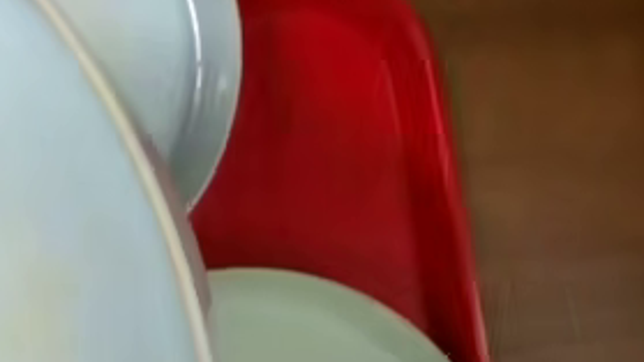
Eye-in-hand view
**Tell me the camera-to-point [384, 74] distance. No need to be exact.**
From where the picture was taken, point [384, 74] is about 12 inches away.

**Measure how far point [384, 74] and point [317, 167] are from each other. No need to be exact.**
From point [384, 74] to point [317, 167] it is 2 inches.

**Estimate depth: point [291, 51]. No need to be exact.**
Relative to the camera, point [291, 51] sits at a depth of 12 inches.

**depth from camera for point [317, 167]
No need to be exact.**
Point [317, 167] is at a depth of 11 inches.

